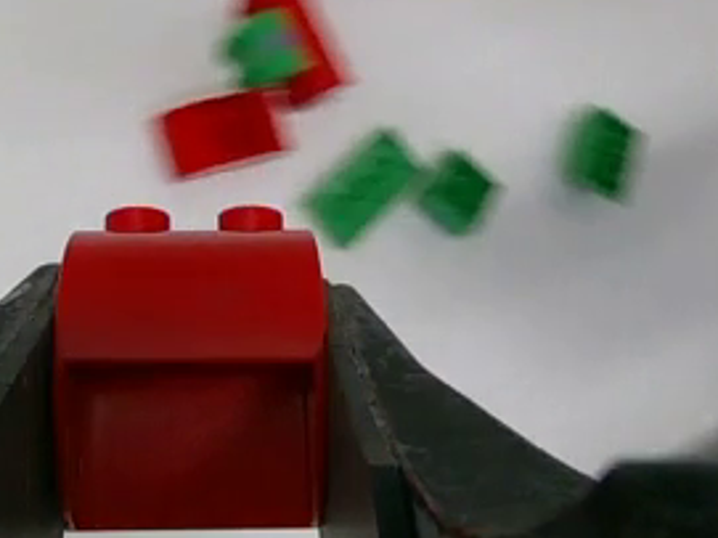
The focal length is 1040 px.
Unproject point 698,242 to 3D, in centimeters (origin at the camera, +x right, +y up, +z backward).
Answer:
(20.2, 1.7, -65.1)

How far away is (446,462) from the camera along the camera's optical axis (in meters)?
0.08

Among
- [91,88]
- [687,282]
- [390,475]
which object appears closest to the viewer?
[390,475]

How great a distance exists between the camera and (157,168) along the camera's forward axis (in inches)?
18.60

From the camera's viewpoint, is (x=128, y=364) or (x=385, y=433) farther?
(x=128, y=364)

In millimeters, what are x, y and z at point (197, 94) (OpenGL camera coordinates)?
(-77, 84, -489)

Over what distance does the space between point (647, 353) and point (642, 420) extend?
0.123ft

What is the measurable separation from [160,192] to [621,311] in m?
0.28

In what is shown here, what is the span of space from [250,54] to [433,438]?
41.6 cm

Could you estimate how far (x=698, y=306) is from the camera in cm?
64.2

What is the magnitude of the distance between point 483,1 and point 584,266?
0.16 metres

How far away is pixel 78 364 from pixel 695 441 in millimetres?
560

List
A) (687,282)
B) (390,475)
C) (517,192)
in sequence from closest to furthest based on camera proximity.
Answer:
(390,475) < (517,192) < (687,282)

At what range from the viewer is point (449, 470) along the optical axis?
0.266 feet

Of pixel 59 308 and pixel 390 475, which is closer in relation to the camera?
pixel 390 475

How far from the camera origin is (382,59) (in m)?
0.55

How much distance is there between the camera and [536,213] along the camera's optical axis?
0.59 metres

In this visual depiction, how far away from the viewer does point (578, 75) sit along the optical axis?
62.2cm

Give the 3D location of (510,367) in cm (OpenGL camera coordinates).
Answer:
(7.7, -5.0, -56.2)

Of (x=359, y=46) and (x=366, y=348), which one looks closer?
(x=366, y=348)

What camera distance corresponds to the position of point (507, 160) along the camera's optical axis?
1.913ft

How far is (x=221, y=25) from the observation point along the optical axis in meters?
0.50

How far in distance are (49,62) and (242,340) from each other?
1.213 feet
